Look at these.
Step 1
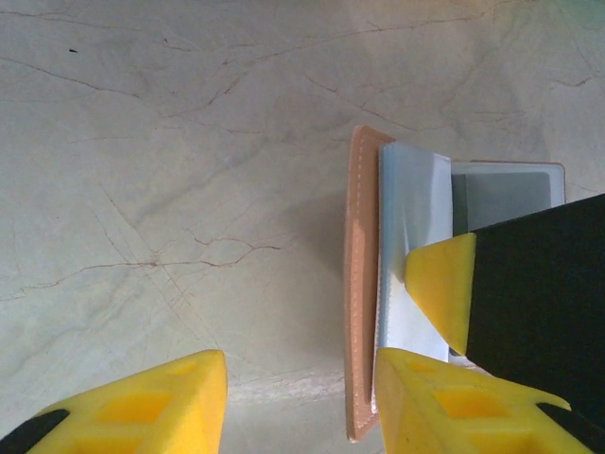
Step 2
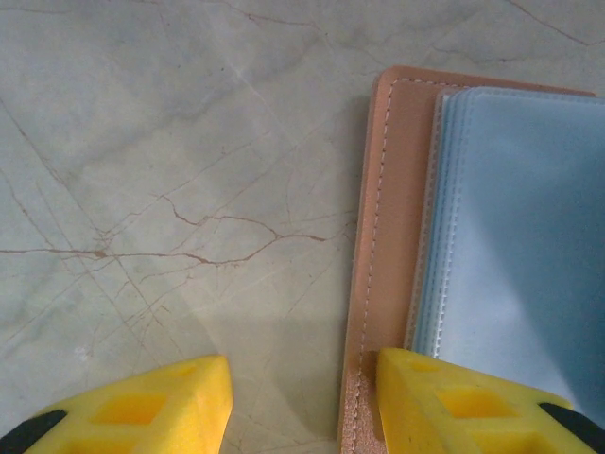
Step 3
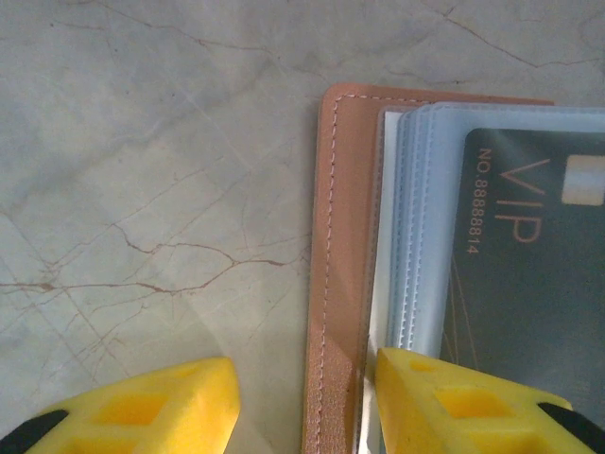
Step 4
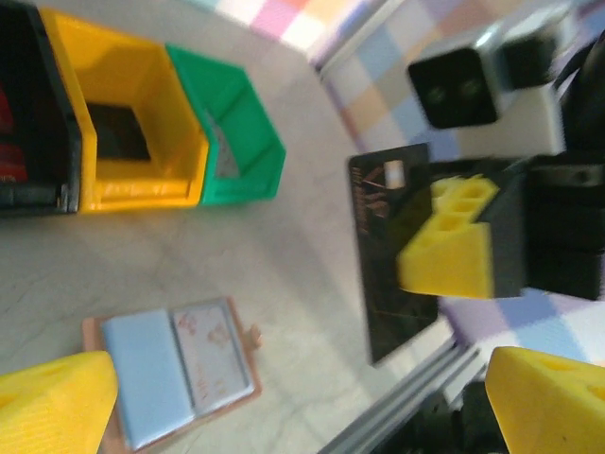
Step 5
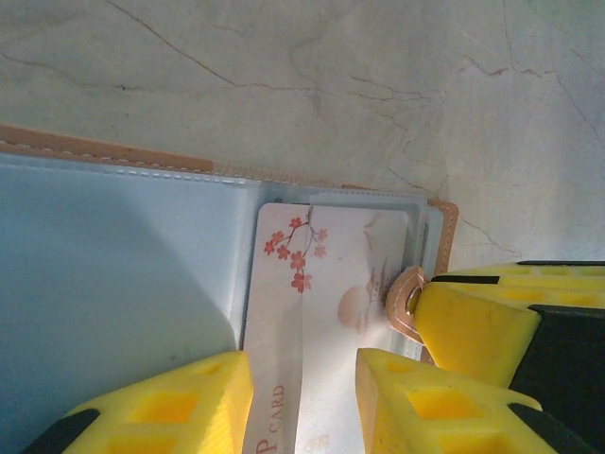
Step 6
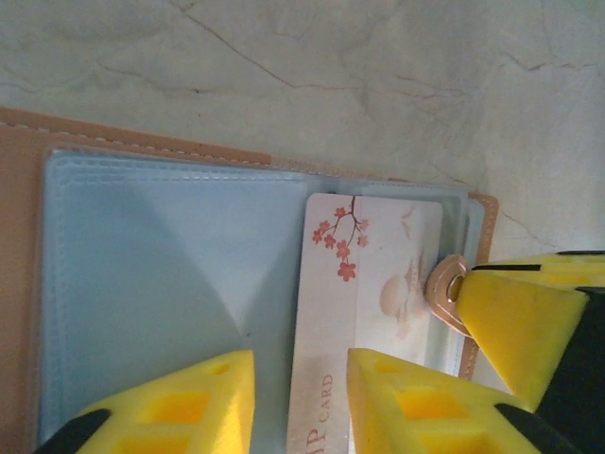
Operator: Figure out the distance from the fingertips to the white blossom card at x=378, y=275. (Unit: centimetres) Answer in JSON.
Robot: {"answer_cm": 3.7}
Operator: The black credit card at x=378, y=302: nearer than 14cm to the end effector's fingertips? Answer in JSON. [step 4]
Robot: {"answer": true}
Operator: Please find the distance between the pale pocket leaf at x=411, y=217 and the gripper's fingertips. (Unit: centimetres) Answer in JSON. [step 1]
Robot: {"answer_cm": 7.1}
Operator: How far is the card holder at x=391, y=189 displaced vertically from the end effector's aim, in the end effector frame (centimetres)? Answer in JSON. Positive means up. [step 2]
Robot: {"up_cm": 4.2}
